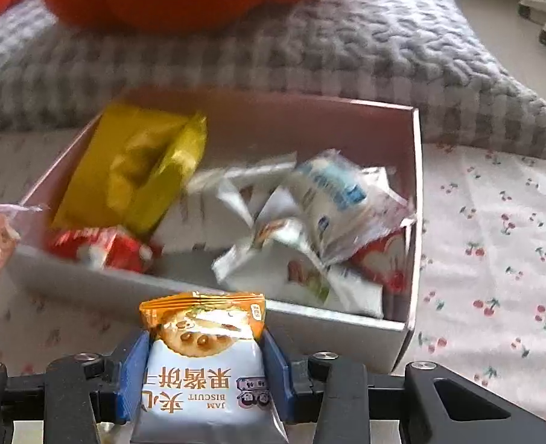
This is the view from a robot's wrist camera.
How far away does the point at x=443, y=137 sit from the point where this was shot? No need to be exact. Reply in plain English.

The image puts the point at x=443, y=137 at a depth of 37 cm.

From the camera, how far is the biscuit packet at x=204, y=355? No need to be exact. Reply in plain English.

Seen from the camera, the biscuit packet at x=204, y=355 lies at a depth of 12 cm.

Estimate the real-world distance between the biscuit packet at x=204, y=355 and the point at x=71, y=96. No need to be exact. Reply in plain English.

distance from the biscuit packet at x=204, y=355 to the point at x=71, y=96 is roughly 37 cm

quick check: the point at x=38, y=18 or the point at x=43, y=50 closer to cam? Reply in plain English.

Out of the point at x=38, y=18 and the point at x=43, y=50, closest to the camera is the point at x=43, y=50.

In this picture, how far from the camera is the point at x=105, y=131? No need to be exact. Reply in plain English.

The distance between the lens and the point at x=105, y=131 is 32 cm.

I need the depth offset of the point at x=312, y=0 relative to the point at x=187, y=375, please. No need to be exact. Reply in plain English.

The point at x=312, y=0 sits deeper in the scene than the point at x=187, y=375, by 32 cm.

